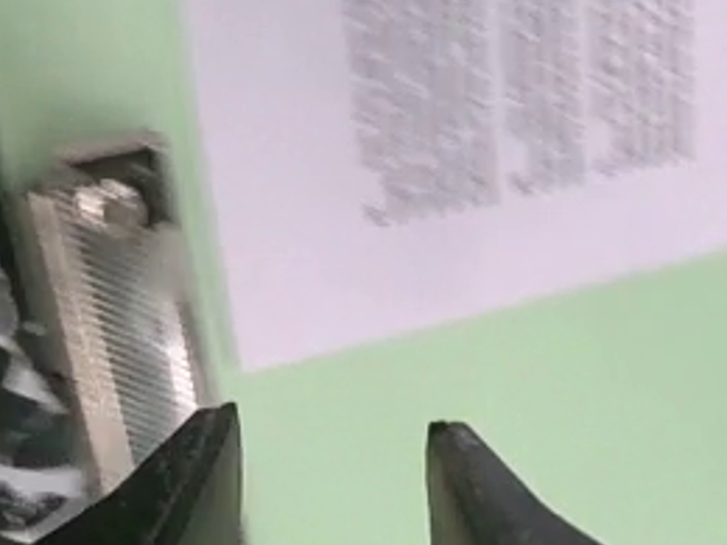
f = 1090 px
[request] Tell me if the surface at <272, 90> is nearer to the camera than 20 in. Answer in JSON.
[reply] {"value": true}
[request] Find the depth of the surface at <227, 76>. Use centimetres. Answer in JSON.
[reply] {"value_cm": 21.4}
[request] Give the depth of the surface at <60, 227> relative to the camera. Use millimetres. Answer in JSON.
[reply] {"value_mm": 210}
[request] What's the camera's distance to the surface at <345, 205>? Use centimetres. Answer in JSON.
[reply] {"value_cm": 22.9}
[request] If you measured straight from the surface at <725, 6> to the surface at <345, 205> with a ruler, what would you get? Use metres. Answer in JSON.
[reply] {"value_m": 0.101}
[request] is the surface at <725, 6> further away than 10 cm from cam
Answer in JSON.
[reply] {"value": true}
